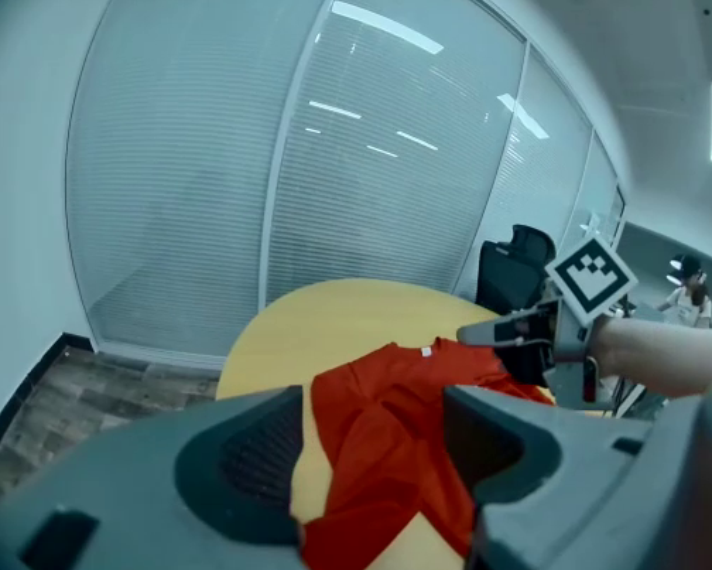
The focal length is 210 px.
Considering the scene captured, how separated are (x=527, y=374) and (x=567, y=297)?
11.2 centimetres

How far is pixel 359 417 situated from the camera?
25.2cm

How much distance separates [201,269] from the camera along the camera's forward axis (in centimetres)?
83.8

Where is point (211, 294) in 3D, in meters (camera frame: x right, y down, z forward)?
(-0.669, 0.047, 0.897)

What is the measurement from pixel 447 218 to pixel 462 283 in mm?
450

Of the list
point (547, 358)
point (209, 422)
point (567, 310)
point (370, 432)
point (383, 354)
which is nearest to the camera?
point (209, 422)

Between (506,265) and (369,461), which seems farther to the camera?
(506,265)

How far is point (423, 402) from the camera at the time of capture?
28.6 cm

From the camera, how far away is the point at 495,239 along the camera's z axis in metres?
1.166

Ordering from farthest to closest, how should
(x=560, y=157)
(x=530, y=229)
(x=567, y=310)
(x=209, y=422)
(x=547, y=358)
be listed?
1. (x=560, y=157)
2. (x=530, y=229)
3. (x=547, y=358)
4. (x=567, y=310)
5. (x=209, y=422)

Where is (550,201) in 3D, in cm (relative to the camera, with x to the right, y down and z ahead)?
(144.0, -63.1, 115.7)

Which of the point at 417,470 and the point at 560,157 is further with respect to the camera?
the point at 560,157

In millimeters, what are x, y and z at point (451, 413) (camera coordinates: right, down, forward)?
(39, 55, 77)

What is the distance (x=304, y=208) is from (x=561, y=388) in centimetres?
93.1

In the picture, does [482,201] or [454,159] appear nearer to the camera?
[454,159]

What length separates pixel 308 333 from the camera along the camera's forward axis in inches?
17.32

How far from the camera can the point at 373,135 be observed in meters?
0.783

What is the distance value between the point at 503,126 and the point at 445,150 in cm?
44.2

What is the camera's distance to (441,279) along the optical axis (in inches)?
47.84

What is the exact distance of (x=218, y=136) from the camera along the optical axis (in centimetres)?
63.9

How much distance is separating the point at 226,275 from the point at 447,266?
1152 millimetres

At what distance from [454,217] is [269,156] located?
934mm

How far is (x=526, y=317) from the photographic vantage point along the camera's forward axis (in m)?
0.169
